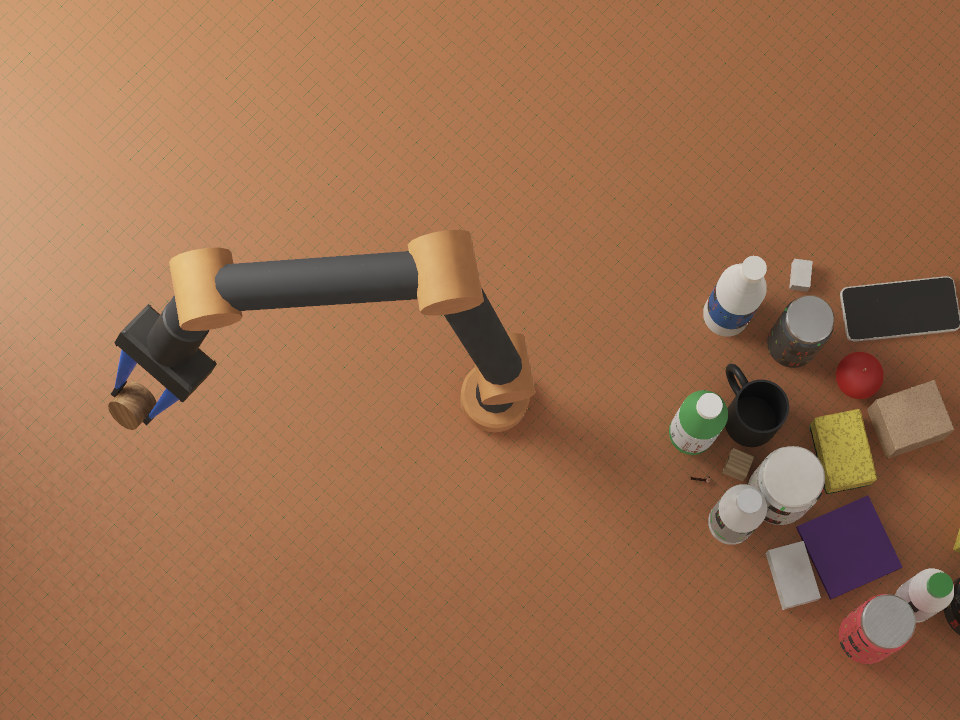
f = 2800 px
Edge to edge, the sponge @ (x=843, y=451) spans 0.07 m.
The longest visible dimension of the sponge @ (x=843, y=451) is 0.10 m.
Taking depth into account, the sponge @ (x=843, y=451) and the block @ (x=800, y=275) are 0.24 m apart.
